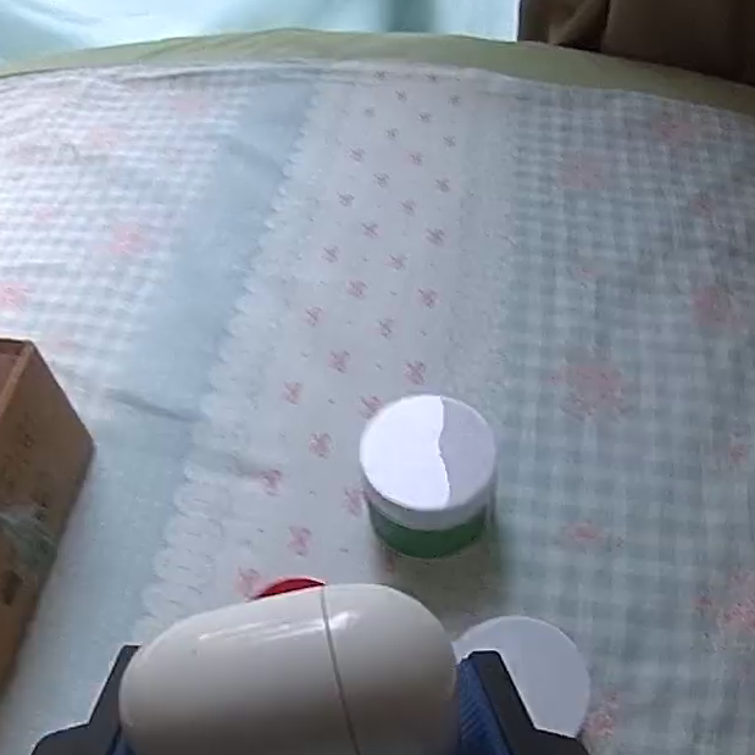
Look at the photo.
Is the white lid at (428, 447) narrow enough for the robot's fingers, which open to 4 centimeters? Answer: No.
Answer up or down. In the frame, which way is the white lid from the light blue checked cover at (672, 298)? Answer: down
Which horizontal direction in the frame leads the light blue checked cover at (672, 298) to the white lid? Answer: left
